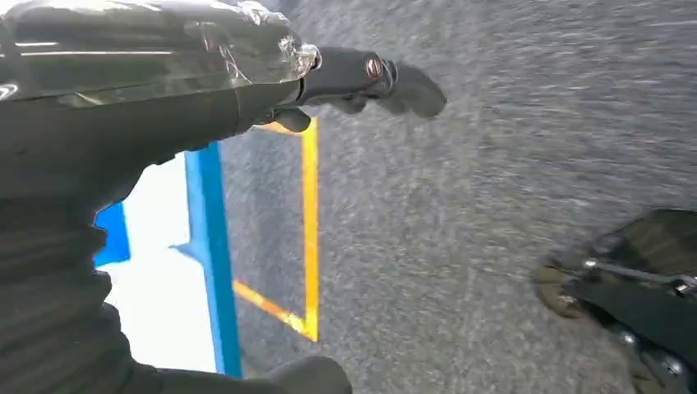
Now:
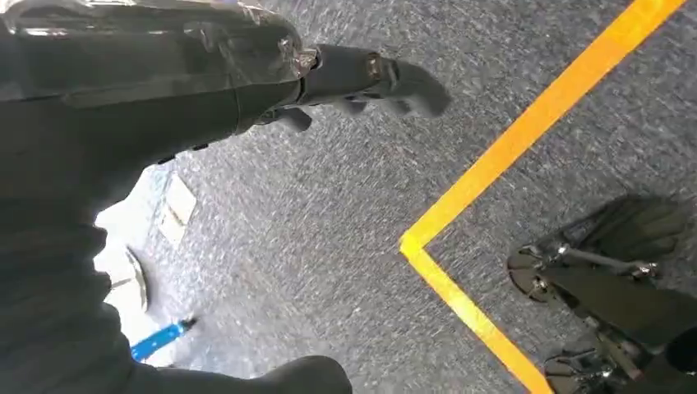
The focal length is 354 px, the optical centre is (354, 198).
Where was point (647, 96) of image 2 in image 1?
out of view
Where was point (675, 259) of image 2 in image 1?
out of view
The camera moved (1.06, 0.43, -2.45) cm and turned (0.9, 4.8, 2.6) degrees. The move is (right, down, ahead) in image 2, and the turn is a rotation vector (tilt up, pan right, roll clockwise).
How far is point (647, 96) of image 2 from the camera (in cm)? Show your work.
Match in image 1: out of view, so can't triangulate
Depth by eye: about 45.2 cm
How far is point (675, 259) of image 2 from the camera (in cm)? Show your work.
Match in image 1: out of view, so can't triangulate
Depth by eye: about 46.2 cm
